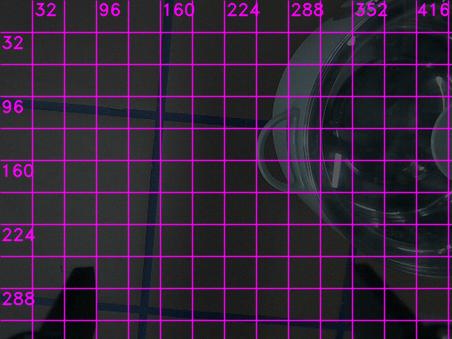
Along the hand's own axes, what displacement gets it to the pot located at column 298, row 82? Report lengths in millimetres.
right by 86, up by 74, forward by 215
